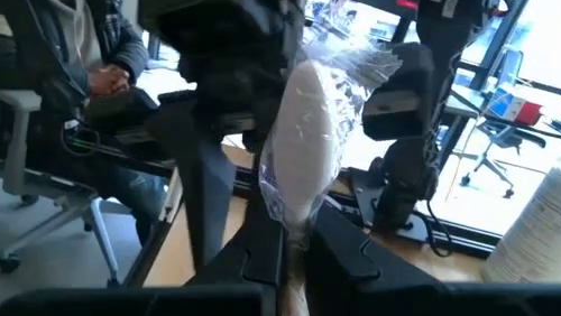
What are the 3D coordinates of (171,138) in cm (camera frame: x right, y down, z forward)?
(-5.3, -1.0, 17.3)

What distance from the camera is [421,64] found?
0.492 feet

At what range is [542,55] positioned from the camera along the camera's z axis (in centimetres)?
339.0

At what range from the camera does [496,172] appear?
10.857 ft

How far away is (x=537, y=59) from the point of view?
3.413 m

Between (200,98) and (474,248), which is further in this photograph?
(474,248)

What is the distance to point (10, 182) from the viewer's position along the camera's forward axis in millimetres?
1059

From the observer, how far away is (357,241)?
75 mm

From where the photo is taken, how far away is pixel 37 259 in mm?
1348

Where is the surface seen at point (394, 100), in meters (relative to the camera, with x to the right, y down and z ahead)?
(0.053, -0.027, 0.173)

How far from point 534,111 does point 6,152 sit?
8.185 feet

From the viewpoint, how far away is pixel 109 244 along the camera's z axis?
1.391m

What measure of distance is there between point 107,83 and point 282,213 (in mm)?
1215

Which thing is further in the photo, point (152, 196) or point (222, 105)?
point (152, 196)

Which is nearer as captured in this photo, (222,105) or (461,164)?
(222,105)

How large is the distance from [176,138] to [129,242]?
5.087 ft

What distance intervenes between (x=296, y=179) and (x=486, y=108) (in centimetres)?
242.4
